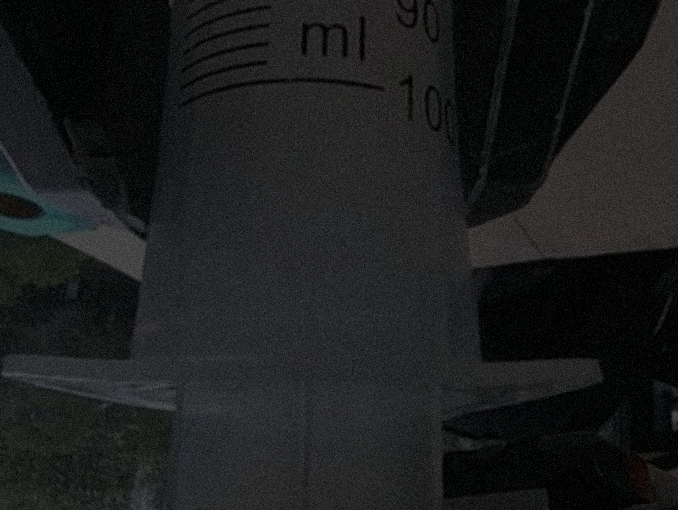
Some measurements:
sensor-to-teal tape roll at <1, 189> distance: 408 mm
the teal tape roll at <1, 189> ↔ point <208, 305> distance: 370 mm
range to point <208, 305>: 74 mm
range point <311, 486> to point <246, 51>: 42 mm
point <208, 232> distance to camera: 76 mm
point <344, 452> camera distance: 70 mm
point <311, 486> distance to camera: 69 mm
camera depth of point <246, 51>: 80 mm
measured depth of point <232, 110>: 78 mm
